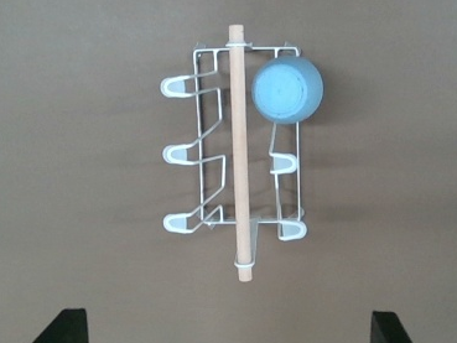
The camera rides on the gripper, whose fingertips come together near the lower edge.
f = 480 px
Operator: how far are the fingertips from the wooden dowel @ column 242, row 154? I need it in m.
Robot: Distance is 0.303 metres.
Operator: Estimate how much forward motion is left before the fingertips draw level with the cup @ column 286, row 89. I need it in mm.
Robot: 305 millimetres ahead.
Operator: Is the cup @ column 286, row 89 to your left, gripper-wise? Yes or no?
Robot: No.
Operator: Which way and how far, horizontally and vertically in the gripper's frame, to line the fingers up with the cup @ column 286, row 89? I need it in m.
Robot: Go 0.036 metres right and 0.102 metres up.
